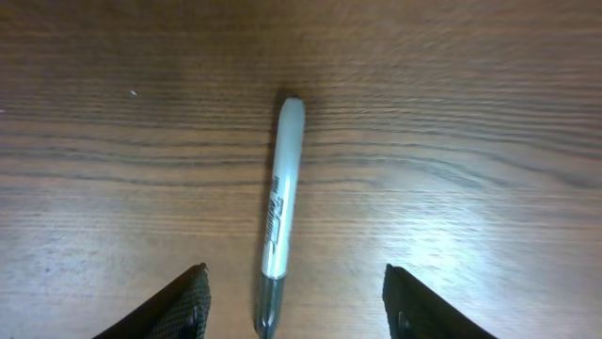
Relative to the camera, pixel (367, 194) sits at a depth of 148 mm.
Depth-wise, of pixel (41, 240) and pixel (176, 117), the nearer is pixel (176, 117).
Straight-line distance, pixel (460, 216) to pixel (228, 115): 122 mm.
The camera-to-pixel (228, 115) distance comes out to 138 mm.
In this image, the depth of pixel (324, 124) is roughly 138 mm.
